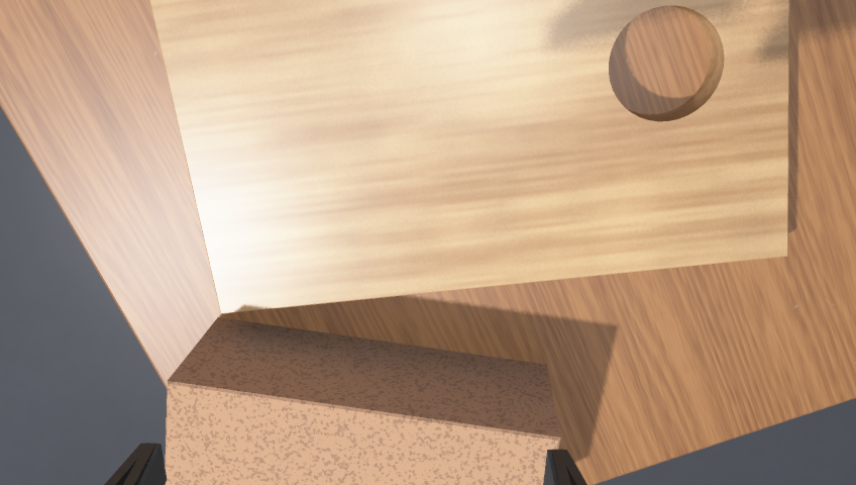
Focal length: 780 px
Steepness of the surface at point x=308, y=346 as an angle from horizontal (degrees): 90
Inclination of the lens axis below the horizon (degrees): 72
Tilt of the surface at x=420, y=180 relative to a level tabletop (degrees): 0
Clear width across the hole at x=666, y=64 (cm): 3.9
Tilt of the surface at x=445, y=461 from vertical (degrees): 90
